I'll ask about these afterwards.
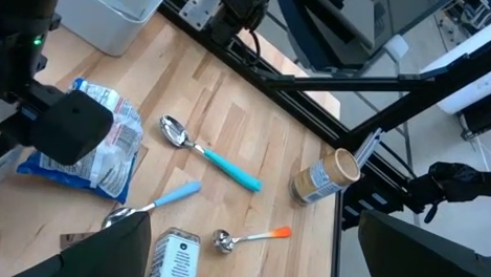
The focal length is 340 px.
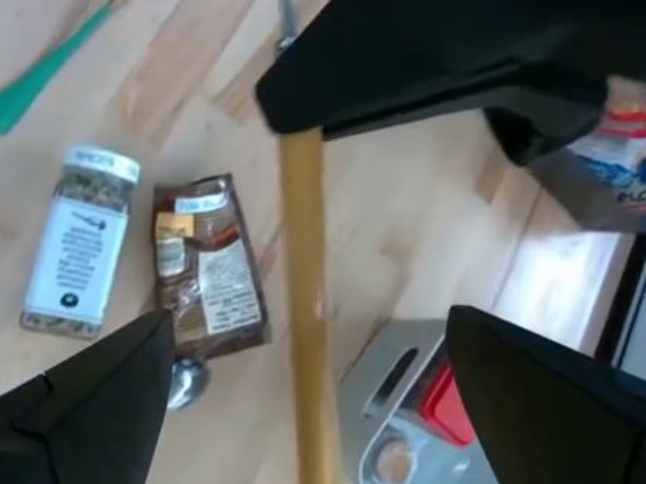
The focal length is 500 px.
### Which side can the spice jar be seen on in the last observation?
left

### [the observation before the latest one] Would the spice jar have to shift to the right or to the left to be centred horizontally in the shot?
left

